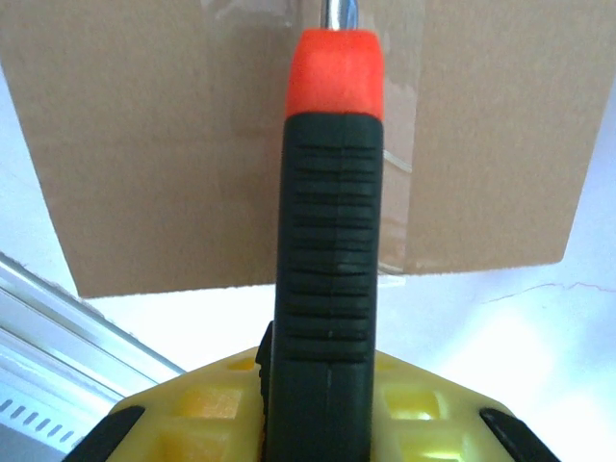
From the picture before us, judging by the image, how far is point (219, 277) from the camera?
9.1 centimetres

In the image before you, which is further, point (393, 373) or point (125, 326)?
point (125, 326)

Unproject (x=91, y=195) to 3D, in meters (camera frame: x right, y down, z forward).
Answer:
(-0.046, -0.008, 0.081)

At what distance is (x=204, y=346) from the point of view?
0.30 meters

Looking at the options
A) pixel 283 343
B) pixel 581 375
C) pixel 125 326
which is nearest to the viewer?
pixel 283 343

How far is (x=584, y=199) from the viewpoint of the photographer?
0.29 meters

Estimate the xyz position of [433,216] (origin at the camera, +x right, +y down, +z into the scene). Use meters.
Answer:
(0.030, -0.004, 0.089)

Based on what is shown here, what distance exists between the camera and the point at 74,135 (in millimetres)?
78

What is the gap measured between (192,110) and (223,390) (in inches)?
2.22

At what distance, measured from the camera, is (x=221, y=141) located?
0.08 m

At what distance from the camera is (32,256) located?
25.5cm

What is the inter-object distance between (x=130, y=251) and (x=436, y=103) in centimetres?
7.6

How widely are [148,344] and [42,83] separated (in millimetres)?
259

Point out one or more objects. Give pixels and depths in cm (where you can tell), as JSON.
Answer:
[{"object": "metal shaft", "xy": [337, 11]}, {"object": "box", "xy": [154, 143], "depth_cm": 7.9}]

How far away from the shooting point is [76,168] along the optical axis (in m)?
0.08

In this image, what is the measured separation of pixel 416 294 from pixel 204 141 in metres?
0.26

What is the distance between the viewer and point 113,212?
82 mm

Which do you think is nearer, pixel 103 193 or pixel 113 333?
pixel 103 193
